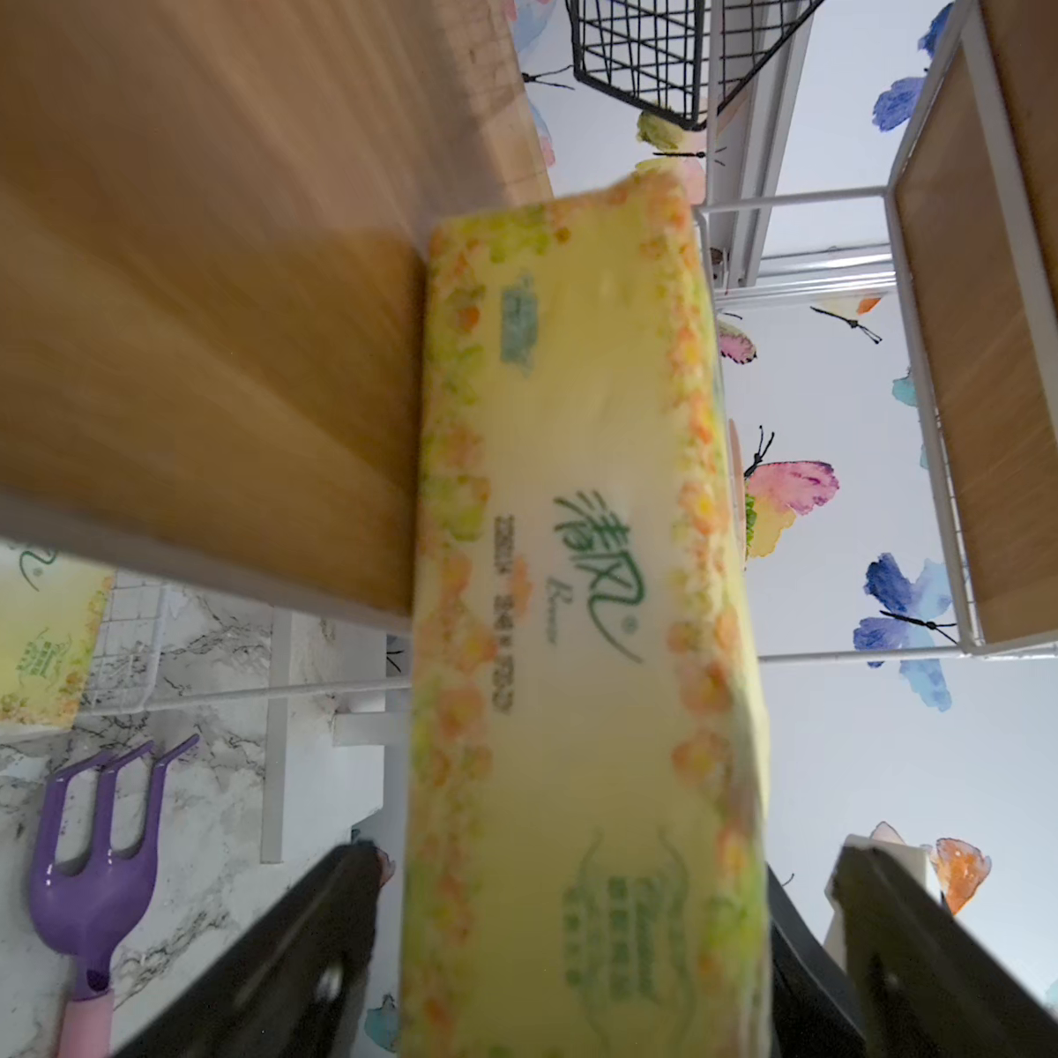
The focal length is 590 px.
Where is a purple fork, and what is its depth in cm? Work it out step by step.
Position in the image: (90, 905)
Edge pixels: (30, 867), (149, 902)
Apparent size = √((149 − 30)² + (902 − 867)²) = 124 px
Actual size ≈ 6.4 cm
Distance = focal length × actual size / apparent size = 590 × 6.4 / 124 = 30.5 cm
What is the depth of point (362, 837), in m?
0.576
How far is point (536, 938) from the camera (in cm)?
7.4
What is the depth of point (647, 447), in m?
0.085
